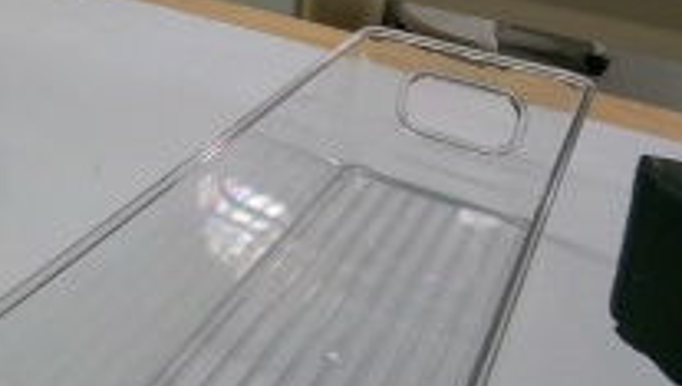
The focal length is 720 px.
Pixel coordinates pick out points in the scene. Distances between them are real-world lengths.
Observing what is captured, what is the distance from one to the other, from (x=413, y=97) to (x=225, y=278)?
0.14 meters

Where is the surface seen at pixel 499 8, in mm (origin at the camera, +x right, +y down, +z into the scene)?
(313, -374, 1487)

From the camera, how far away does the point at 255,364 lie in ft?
0.81

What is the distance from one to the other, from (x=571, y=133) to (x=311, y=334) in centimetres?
11.4

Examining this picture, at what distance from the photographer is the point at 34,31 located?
18.13 inches

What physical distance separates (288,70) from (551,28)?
113.3cm

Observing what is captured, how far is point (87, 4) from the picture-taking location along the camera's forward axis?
1.676 ft

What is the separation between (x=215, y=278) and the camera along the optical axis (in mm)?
258

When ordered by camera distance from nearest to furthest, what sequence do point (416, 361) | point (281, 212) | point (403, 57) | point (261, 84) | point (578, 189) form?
point (416, 361) → point (281, 212) → point (403, 57) → point (578, 189) → point (261, 84)

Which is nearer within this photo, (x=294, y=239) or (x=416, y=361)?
(x=416, y=361)

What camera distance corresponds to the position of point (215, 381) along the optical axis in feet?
0.78

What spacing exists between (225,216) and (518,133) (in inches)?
5.46

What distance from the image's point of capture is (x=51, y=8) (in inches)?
19.63

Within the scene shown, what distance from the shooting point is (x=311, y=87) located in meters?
0.28

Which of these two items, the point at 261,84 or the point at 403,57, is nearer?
the point at 403,57

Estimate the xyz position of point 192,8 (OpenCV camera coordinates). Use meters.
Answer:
(-0.126, -0.157, 0.589)

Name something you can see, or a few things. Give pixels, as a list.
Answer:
- clear plastic tray (317, 301)

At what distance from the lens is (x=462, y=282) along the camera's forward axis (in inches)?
11.80
